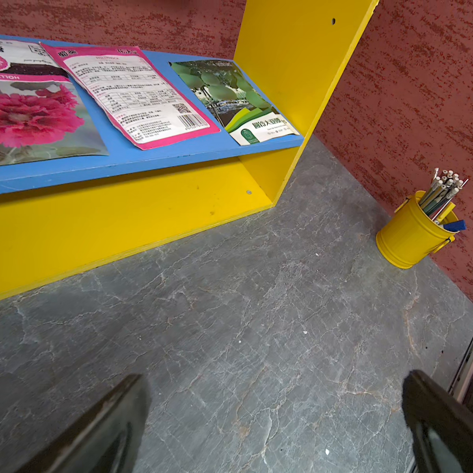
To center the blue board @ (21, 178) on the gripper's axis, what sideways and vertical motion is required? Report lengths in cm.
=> left 18, up 4
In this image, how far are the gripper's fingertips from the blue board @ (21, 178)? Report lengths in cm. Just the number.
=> 23
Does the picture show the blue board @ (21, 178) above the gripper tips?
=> yes
